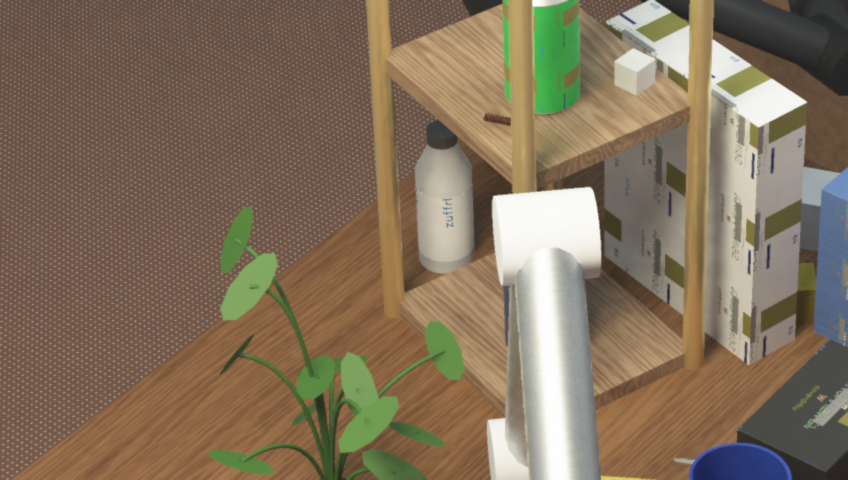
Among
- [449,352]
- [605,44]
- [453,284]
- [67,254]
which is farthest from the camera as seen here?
[67,254]

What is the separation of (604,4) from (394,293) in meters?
1.960

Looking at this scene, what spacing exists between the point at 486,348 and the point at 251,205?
160.9 cm

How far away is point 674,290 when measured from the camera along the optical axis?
9.569ft

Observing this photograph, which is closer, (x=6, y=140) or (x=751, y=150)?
(x=751, y=150)

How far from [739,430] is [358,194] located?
180.0cm

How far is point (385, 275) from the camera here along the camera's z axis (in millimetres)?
2906

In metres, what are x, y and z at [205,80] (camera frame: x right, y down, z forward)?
(-0.333, -0.243, 4.687)

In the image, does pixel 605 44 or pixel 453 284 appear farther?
pixel 453 284

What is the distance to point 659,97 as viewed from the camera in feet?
8.816

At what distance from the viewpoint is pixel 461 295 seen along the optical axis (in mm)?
2932

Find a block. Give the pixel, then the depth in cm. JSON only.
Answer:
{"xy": [634, 72], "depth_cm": 267.7}

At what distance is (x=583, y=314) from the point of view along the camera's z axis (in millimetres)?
2198

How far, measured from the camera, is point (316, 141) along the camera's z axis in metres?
4.556

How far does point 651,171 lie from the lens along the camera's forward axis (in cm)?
286.3

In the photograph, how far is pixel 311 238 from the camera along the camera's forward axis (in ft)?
14.364

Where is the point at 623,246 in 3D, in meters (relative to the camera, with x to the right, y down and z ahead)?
(0.192, 0.006, 2.960)

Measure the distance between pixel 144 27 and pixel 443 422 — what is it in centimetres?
209.6
